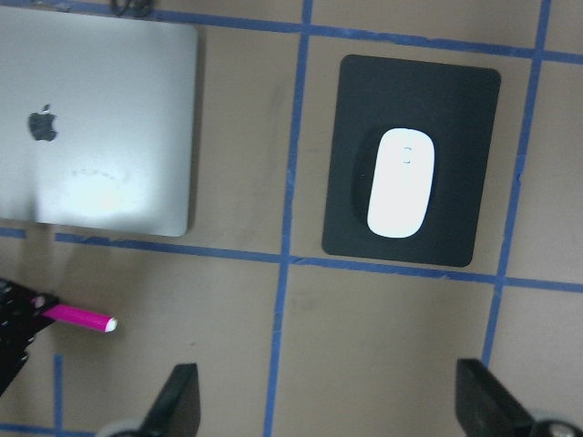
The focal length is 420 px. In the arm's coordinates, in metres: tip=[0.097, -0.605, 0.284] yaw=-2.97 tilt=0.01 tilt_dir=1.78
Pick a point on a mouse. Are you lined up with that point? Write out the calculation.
Mouse: at (405, 155)
Spot straight below the gripper: (305, 243)
Offset right in the picture ≈ 0.101 m
Offset up in the picture ≈ 0.092 m
Picture right, in the arm's axes = (cos(yaw), sin(yaw)) = (cos(-2.97), sin(-2.97)) = (-0.985, -0.171)
Picture up, in the arm's axes = (-sin(yaw), cos(yaw)) = (0.171, -0.985)
Move = offset right × picture right + offset up × picture up = 0.101 × (-0.985, -0.171) + 0.092 × (0.171, -0.985) = (-0.084, -0.108) m
Target = tip + move = (0.097, -0.605) + (-0.084, -0.108) = (0.013, -0.713) m
Length of the move = √((-0.084)² + (-0.108)²) = 0.137 m
Lined up (within 0.02 m)? 0.137 ≥ 0.02, so no
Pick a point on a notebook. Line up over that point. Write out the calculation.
Notebook: at (97, 99)
Spot straight below the gripper: (305, 243)
Offset right in the picture ≈ -0.210 m
Offset up in the picture ≈ 0.154 m
Picture right, in the arm's axes = (cos(yaw), sin(yaw)) = (cos(-2.97), sin(-2.97)) = (-0.985, -0.171)
Picture up, in the arm's axes = (-sin(yaw), cos(yaw)) = (0.171, -0.985)
Move = offset right × picture right + offset up × picture up = -0.210 × (-0.985, -0.171) + 0.154 × (0.171, -0.985) = (0.233, -0.116) m
Target = tip + move = (0.097, -0.605) + (0.233, -0.116) = (0.330, -0.721) m
Length of the move = √(0.233² + (-0.116)²) = 0.260 m
Lined up already (within 0.02 m)? 0.260 ≥ 0.02, so no
